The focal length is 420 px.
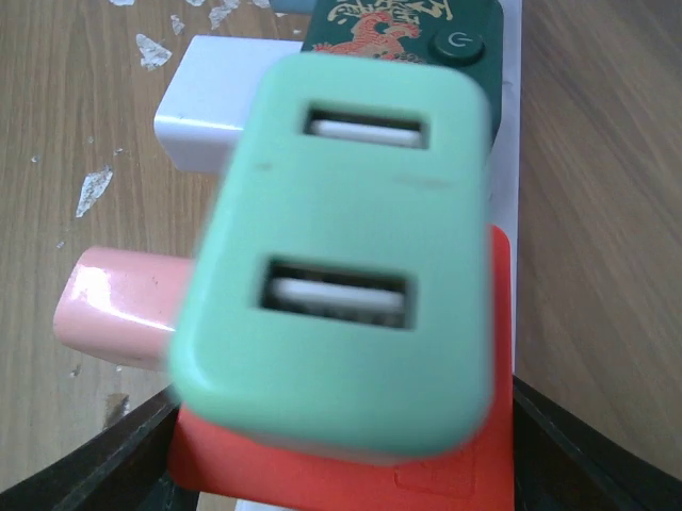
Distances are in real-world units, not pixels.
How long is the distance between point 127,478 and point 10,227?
0.19 metres

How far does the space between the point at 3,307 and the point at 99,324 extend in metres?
0.12

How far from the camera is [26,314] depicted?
17.7 cm

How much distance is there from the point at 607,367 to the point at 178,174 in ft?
0.69

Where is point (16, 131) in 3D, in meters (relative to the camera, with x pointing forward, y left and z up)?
(0.221, 0.175, 0.067)

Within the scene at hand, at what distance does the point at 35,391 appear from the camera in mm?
163

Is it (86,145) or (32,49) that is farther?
(32,49)

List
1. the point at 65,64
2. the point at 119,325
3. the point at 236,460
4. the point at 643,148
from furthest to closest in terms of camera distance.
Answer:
the point at 65,64
the point at 643,148
the point at 119,325
the point at 236,460

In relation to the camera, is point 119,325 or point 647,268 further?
point 647,268

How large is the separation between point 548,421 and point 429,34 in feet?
0.33

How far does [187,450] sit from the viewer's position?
2.85 inches

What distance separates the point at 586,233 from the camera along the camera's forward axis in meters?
0.19

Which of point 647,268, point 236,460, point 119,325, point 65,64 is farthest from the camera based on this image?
point 65,64

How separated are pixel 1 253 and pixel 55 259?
2.7 centimetres

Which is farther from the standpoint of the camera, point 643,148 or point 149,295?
point 643,148

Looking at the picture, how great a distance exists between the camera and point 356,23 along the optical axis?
0.383 ft

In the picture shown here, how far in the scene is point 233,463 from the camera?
0.07 meters

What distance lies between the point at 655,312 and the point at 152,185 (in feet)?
0.76

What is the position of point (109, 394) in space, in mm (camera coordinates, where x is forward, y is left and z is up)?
(162, 92, -54)

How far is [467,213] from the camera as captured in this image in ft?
0.16

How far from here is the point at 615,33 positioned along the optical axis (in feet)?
0.80

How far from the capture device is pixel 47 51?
248 millimetres

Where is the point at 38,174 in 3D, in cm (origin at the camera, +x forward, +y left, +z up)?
(20.9, 15.4, 4.2)
